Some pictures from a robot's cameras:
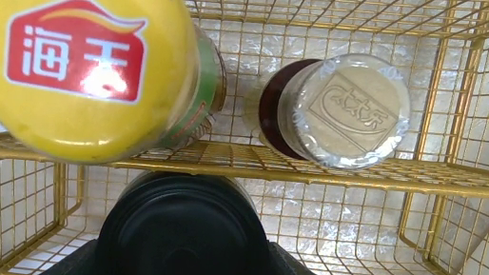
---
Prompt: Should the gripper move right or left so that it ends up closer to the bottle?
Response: Right

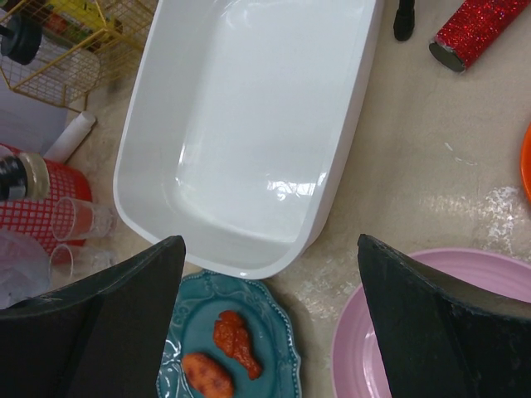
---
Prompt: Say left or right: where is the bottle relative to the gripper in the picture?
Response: Left

